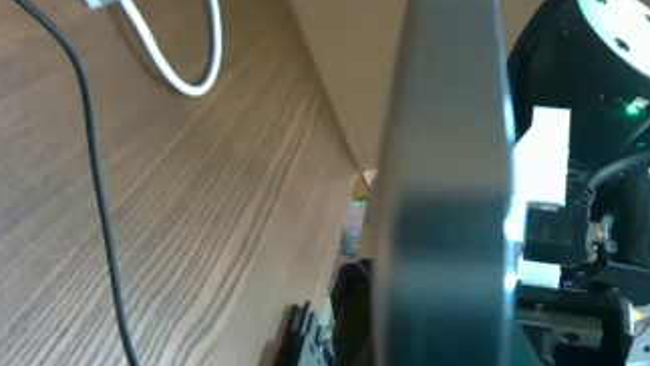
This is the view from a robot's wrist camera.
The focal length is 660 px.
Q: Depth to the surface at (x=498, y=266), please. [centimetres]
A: 5.2 cm
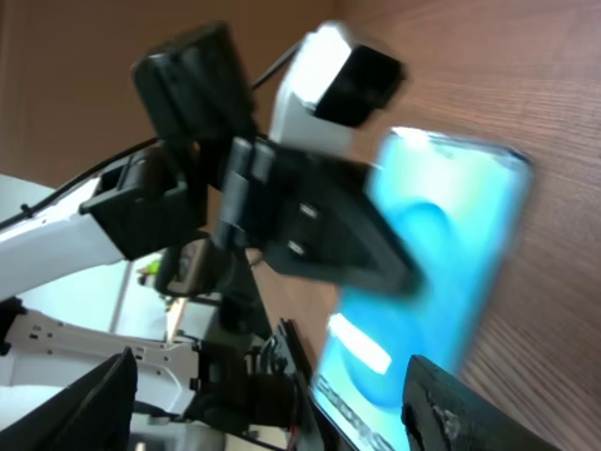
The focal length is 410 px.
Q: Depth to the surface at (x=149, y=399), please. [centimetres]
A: 42.1 cm
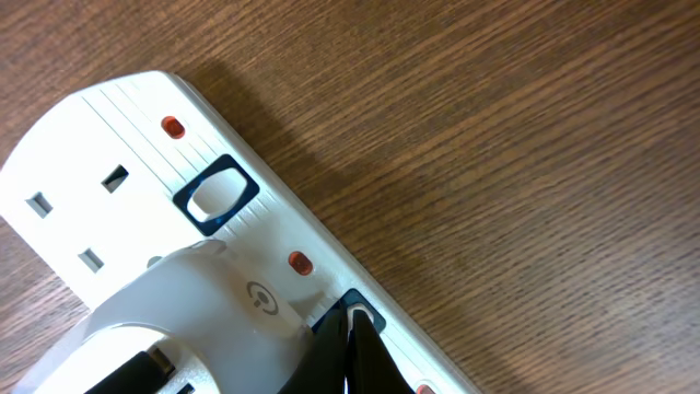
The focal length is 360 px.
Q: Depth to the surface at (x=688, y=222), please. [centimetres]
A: 11.3 cm
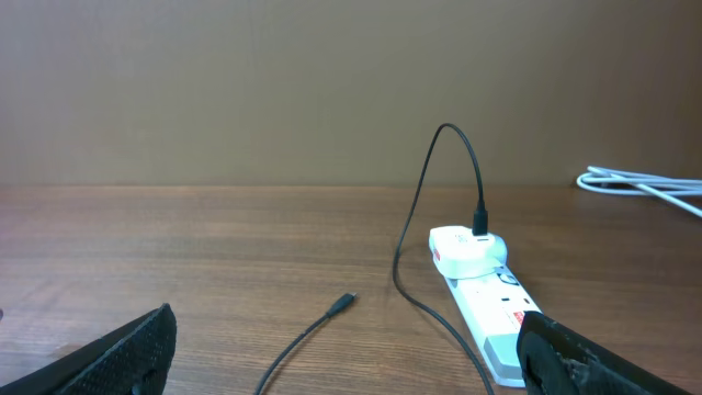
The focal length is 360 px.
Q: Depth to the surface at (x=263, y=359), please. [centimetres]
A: 30.6 cm
